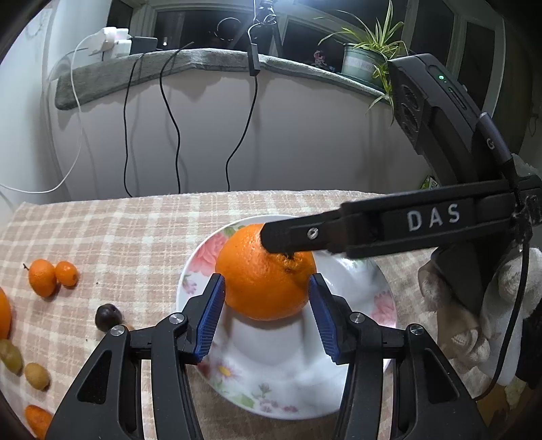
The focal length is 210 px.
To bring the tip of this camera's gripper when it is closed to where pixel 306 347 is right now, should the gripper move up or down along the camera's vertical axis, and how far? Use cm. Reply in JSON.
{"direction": "down", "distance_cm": 6.2}

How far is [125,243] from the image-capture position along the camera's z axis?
0.182 metres

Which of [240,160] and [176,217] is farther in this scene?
[240,160]

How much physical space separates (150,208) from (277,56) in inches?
41.10

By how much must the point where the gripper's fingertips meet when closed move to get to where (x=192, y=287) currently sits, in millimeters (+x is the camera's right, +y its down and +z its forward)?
(-52, 10, 7)

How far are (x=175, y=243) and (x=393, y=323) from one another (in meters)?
0.218

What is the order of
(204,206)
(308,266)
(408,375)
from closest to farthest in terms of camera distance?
(408,375) < (308,266) < (204,206)

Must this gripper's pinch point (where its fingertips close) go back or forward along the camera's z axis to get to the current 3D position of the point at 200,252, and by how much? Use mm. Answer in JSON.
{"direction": "forward", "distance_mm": 26}

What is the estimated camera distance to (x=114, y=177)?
0.370 metres

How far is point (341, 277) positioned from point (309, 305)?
43mm

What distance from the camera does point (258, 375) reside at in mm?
111

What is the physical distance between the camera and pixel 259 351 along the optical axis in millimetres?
133

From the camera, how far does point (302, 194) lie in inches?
11.93

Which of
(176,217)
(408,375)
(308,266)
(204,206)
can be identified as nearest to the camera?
(408,375)

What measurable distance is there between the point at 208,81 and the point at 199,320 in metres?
0.382

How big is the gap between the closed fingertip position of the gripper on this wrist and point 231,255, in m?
0.027

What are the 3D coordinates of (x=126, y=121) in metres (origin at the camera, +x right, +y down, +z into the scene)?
(-0.273, -0.203, 0.300)

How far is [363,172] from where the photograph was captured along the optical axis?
54.8 cm

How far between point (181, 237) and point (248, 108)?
0.291 meters

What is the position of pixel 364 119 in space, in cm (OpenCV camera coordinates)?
(24.2, -25.9, 42.5)

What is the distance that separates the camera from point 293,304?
128 millimetres

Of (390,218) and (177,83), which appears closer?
(390,218)

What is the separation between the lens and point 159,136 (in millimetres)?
348

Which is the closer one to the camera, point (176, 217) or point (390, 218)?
point (390, 218)

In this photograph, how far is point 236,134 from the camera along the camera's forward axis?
395 millimetres

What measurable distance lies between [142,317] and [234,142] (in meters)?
0.368

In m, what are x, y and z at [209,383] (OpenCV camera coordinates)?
(-0.032, 0.089, 0.089)
